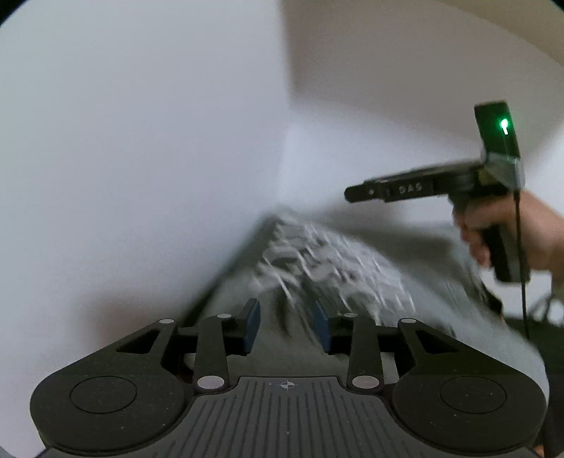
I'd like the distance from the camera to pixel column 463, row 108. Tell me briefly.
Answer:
Looks like 297 mm.
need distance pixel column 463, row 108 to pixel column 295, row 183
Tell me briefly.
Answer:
Close to 306 mm.
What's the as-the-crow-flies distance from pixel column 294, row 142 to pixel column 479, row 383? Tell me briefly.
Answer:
Estimated: 403 mm.
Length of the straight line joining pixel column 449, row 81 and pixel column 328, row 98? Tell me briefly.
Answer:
My estimate is 194 mm.
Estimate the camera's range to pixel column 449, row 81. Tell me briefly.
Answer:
Roughly 282 mm.
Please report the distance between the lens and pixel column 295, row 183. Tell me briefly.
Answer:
Roughly 429 mm from the viewpoint.
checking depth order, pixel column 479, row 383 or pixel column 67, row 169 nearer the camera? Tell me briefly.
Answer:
Pixel column 479, row 383 is closest.
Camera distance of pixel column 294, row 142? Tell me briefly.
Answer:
The depth is 399 mm.
